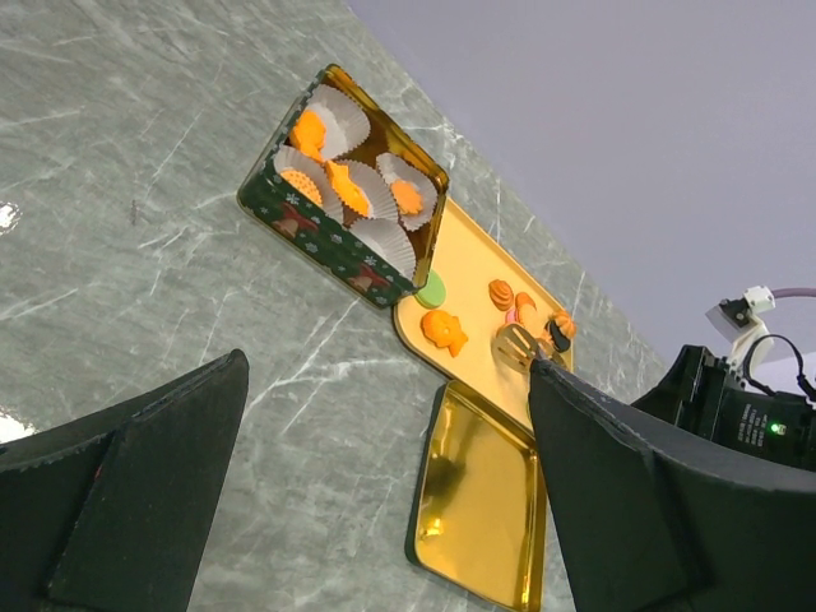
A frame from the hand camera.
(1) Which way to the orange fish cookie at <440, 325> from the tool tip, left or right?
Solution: right
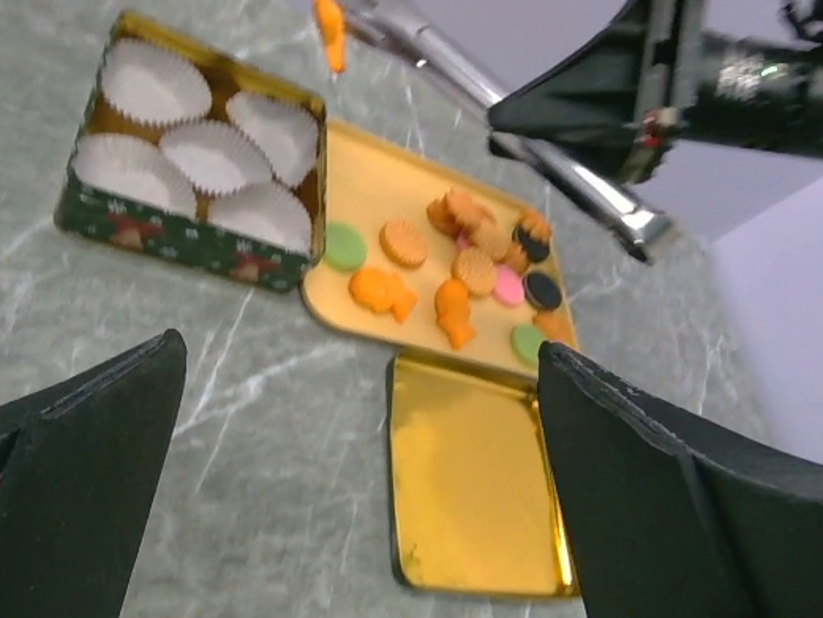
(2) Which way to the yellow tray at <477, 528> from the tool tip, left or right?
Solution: right
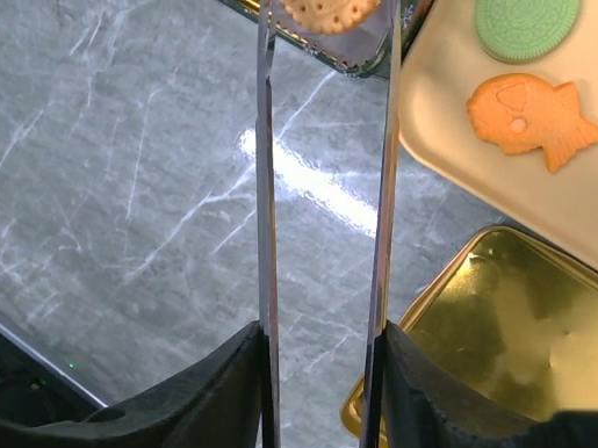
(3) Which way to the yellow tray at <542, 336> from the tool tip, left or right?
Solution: right
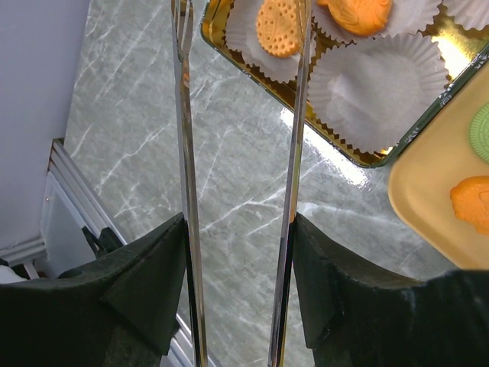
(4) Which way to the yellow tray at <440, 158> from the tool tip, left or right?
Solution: right
